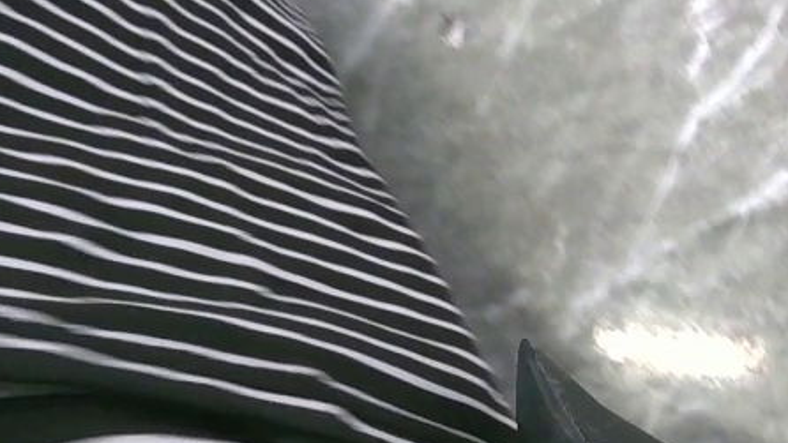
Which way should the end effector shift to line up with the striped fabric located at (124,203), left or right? left
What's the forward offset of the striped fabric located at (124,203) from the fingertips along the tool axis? ~0.011 m
